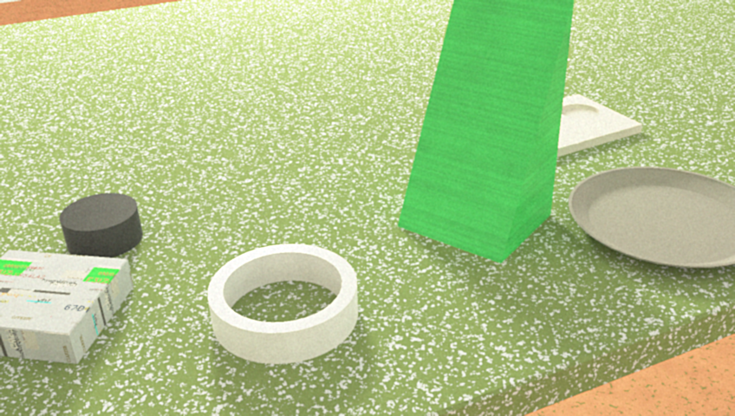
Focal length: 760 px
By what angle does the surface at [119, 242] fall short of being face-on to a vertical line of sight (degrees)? 90
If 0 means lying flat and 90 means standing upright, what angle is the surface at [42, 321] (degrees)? 0
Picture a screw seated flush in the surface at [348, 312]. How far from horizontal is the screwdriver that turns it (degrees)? 0
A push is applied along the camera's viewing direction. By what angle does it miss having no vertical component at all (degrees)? 30
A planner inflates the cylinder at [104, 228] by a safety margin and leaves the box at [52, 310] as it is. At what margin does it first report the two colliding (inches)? 1
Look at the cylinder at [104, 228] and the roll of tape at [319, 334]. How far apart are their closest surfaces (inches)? 4
